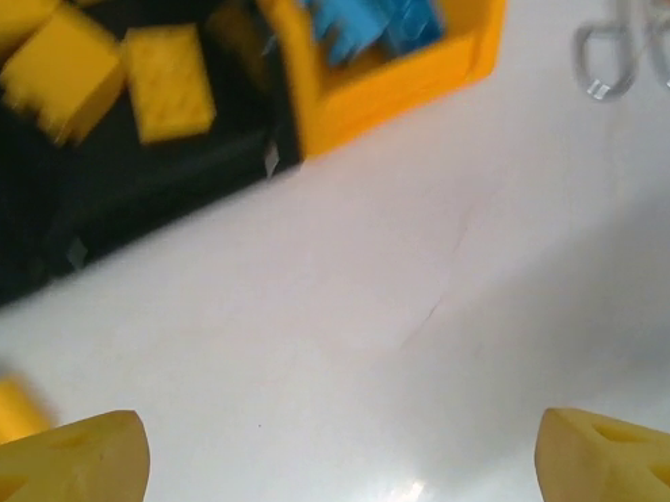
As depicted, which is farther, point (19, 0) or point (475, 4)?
point (475, 4)

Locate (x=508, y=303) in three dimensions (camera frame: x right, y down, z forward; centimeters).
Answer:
(9.8, 3.0, 30.3)

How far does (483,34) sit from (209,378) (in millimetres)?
215

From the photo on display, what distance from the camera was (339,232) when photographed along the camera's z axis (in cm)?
28.0

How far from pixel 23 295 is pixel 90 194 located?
0.058 m

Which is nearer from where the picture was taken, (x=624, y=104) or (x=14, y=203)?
(x=14, y=203)

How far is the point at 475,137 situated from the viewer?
1.015ft

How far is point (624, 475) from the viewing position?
0.223 feet

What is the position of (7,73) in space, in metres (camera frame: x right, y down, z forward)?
(-0.132, -0.072, 0.211)

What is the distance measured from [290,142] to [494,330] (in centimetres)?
15.7

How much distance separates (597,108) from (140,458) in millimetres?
341

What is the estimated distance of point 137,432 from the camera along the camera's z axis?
0.092 metres

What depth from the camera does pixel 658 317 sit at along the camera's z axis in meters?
0.331

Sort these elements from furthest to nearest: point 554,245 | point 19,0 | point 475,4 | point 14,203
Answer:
point 554,245, point 475,4, point 19,0, point 14,203

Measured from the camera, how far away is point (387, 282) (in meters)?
0.284

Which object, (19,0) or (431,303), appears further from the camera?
(431,303)

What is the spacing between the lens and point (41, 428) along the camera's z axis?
0.724 feet

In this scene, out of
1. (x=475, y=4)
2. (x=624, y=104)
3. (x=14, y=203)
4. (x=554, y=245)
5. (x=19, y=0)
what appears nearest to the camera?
(x=14, y=203)

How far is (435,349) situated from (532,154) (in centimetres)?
13.2

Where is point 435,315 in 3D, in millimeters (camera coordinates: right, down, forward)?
(54, 35, 289)

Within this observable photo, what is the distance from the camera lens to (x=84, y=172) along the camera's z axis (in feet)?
0.798

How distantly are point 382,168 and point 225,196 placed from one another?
0.096m

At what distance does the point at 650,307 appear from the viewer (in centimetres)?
33.0
